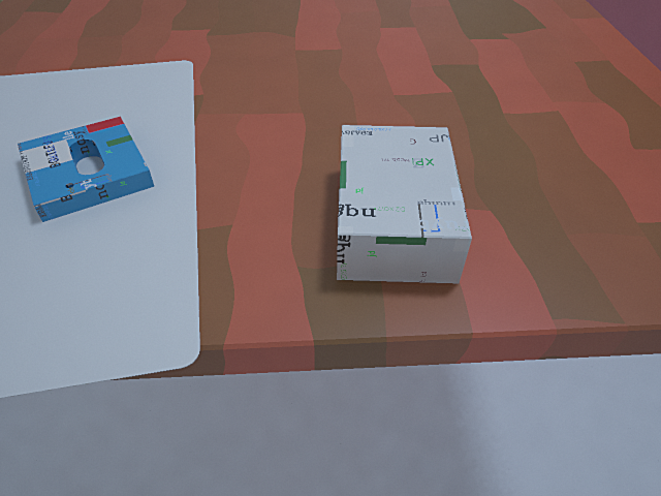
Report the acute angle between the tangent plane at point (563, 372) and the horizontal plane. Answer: 0°.
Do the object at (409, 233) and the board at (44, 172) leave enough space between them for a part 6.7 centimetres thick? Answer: Yep.
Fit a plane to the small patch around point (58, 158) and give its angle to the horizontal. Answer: 0°.
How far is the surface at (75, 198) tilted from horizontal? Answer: 89°.
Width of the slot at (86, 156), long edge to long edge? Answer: 1.8 centimetres.
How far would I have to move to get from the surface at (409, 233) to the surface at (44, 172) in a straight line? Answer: 25.1 centimetres.
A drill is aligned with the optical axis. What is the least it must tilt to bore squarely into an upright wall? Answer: 46°.
